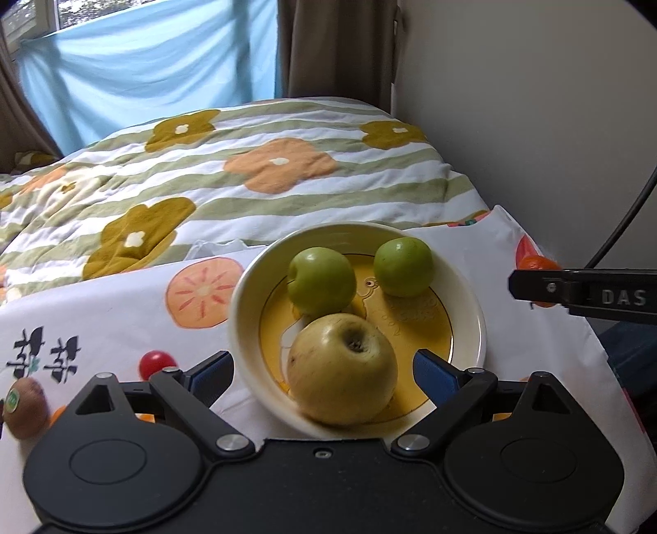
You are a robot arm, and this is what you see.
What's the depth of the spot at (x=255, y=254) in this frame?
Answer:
31.1 cm
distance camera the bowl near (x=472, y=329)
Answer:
22.6 cm
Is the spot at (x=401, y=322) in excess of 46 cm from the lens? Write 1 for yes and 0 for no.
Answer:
0
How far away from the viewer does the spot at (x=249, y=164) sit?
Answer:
75.0 cm
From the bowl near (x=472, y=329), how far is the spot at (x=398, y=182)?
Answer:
56.5 cm
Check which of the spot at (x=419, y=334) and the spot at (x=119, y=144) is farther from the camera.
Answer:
the spot at (x=119, y=144)
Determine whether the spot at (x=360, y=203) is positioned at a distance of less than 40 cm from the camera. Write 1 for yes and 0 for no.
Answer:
0
